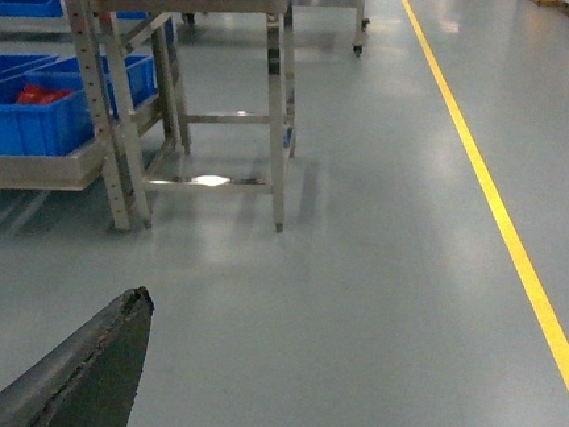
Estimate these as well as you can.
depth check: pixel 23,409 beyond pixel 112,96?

no

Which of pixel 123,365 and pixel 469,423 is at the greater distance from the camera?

pixel 469,423

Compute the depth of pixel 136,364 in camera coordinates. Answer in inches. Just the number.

3.8

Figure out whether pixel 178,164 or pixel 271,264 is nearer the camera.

pixel 271,264

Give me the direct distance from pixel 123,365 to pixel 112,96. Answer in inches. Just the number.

66.8

